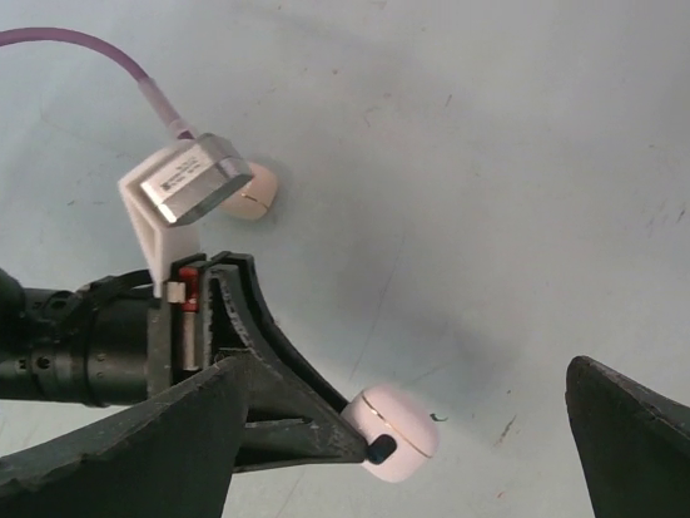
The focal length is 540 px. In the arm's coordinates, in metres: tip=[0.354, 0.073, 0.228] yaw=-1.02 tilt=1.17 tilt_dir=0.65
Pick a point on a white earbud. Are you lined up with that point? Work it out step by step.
White earbud: at (385, 413)
Where the gripper would land if lowered vertically: (487, 416)
Gap right in the picture ≈ -0.045 m
Gap up in the picture ≈ -0.002 m
Picture right, in the arm's axes = (cos(yaw), sin(yaw)) = (cos(-1.02), sin(-1.02)) = (0.523, -0.852)
Picture up, in the arm's axes = (-sin(yaw), cos(yaw)) = (0.852, 0.523)
Move = gap right · picture right + gap up · picture up = -0.045 · (0.523, -0.852) + (-0.002) · (0.852, 0.523) = (-0.025, 0.037) m
Goal = tip + move = (0.354, 0.073) + (-0.025, 0.037) = (0.329, 0.110) m
Distance to move = √((-0.025)² + 0.037²) = 0.045 m
Lined up (within 0.02 m)? 0.045 ≥ 0.02, so no
